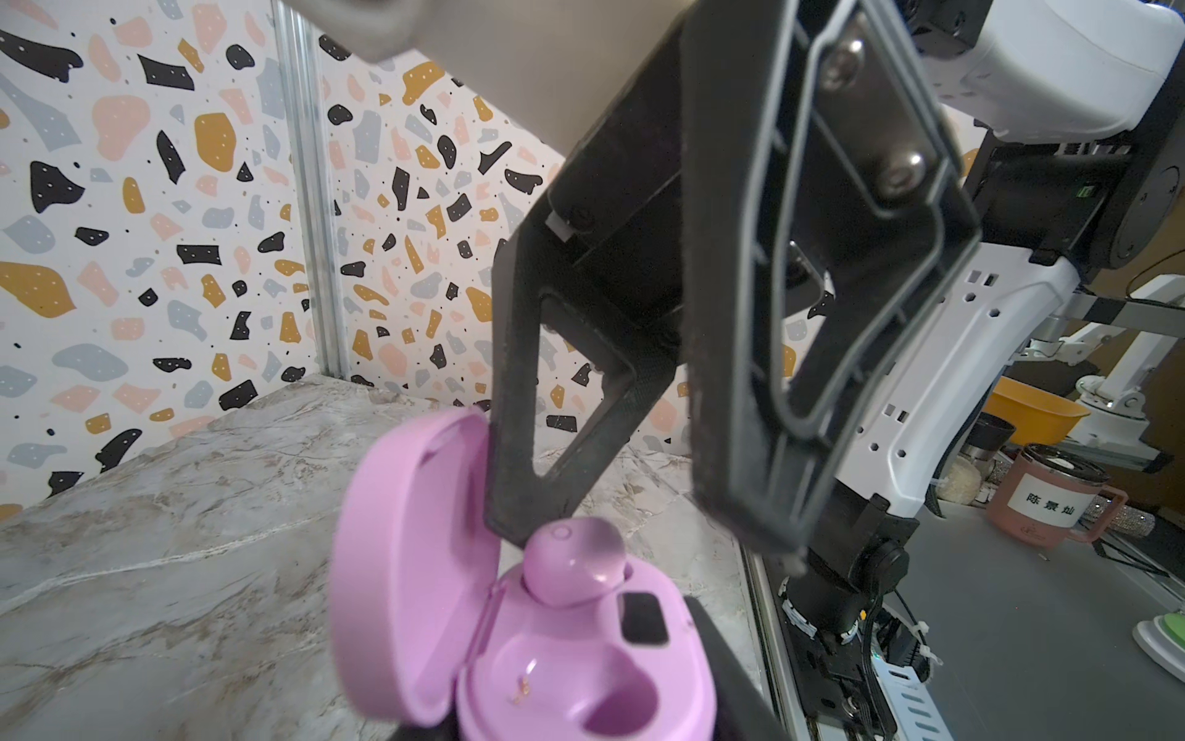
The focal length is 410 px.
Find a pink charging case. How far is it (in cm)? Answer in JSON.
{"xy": [563, 680], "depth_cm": 6.7}
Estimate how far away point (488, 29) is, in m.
0.091
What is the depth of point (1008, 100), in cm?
21.0
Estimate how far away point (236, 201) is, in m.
0.566
